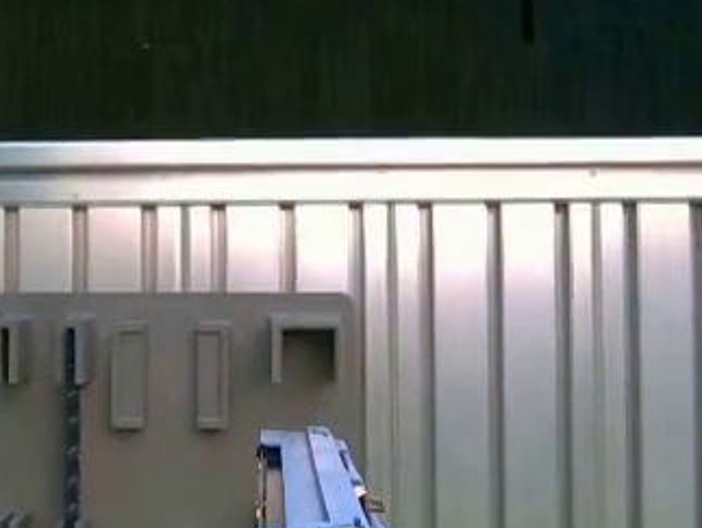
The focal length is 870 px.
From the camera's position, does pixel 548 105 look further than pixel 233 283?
Yes

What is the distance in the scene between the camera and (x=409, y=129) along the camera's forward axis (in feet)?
4.320

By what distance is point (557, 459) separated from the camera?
50.9 cm

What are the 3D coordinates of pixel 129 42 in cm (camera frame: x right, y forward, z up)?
(-33.4, 127.4, 33.4)

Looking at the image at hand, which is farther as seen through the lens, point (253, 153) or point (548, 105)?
point (548, 105)

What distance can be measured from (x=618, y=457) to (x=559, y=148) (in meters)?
0.181

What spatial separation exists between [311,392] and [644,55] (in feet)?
3.499

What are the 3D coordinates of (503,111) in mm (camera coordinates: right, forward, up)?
(227, 1333, 230)

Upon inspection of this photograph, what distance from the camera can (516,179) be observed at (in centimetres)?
51.0

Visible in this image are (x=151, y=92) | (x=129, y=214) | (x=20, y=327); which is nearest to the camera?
(x=20, y=327)

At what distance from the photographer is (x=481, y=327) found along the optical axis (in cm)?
50.6

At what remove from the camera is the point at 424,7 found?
52.05 inches

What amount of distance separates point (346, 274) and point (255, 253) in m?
0.054

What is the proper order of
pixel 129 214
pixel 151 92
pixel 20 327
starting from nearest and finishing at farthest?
1. pixel 20 327
2. pixel 129 214
3. pixel 151 92

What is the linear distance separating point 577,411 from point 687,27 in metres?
1.043

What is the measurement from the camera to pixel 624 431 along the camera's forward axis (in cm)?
51.3

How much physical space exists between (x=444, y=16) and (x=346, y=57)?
0.529ft

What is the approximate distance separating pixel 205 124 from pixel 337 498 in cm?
113.8

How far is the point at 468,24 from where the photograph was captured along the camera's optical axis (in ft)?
4.361

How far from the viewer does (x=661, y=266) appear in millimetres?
518

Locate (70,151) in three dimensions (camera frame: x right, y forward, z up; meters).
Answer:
(-0.161, 0.482, 0.065)

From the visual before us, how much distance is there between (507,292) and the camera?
50.8 centimetres
